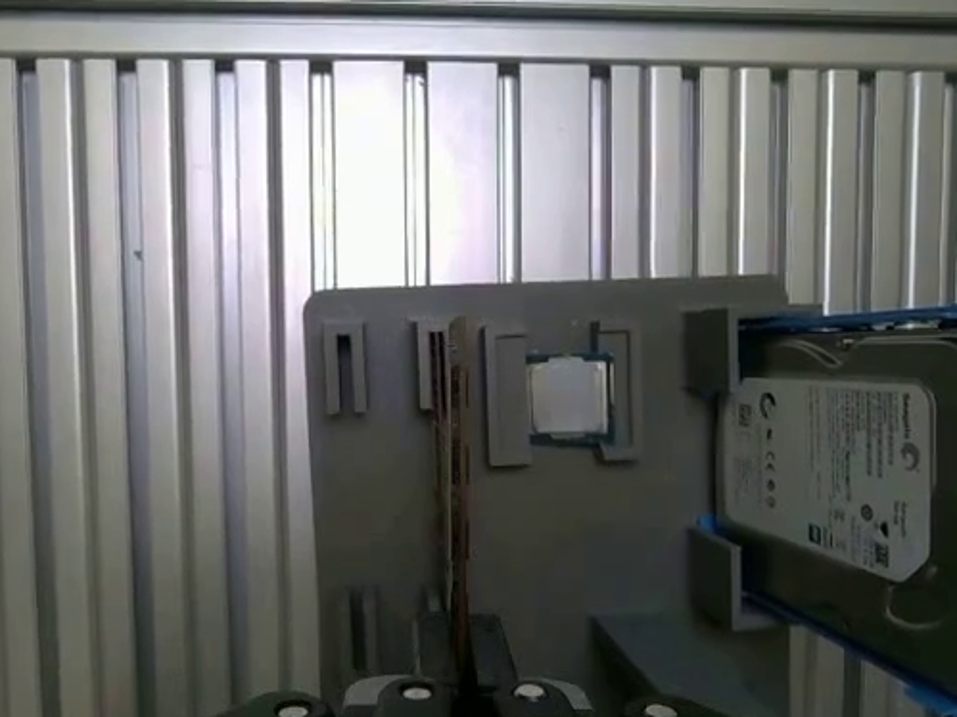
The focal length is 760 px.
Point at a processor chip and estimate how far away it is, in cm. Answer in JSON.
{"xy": [564, 395], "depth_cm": 30.8}
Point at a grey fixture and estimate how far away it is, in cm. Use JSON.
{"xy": [555, 568], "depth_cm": 32.0}
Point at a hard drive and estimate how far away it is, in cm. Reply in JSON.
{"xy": [852, 489], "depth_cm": 23.4}
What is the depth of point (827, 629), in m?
0.251
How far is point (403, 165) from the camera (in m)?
0.316
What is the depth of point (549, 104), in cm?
31.8
